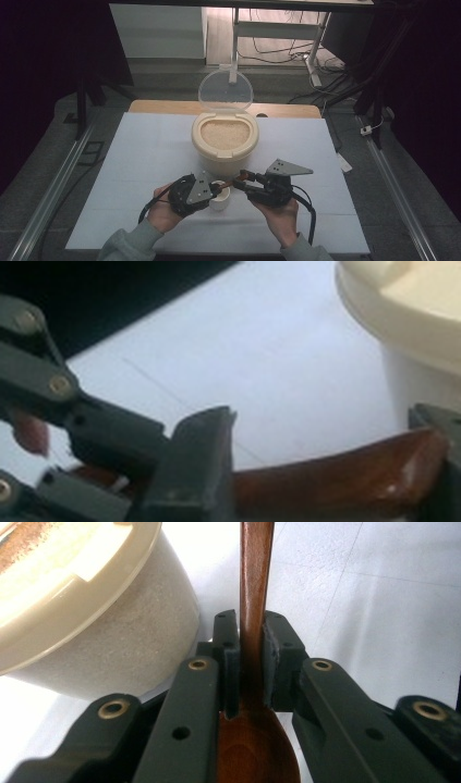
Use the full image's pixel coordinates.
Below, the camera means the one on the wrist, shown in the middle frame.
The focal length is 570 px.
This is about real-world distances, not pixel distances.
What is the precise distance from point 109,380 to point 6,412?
307 mm

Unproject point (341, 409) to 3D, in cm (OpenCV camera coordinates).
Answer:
(7.2, 1.2, 36.5)

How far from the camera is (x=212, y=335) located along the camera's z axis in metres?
0.49

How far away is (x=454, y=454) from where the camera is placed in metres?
0.08

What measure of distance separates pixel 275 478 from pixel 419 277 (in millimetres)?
106

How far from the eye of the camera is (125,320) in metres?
1.28

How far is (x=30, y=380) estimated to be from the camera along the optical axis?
15.8 centimetres

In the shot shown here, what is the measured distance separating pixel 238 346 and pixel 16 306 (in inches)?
12.07

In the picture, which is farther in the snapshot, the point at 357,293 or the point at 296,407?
the point at 296,407

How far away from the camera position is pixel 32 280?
1.15 meters

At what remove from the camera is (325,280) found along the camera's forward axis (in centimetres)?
50.8

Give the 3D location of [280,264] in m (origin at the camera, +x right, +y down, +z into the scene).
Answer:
(0.050, -0.122, 0.559)

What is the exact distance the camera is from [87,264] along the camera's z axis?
1.19m

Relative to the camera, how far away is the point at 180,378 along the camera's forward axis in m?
0.45

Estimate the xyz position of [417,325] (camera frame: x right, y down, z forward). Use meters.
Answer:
(0.054, -0.019, 0.164)

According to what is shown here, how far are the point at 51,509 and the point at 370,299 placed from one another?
113 mm

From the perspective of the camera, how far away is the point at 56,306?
3.900 feet

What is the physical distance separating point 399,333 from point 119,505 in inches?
3.76

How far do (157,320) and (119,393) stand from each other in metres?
0.11
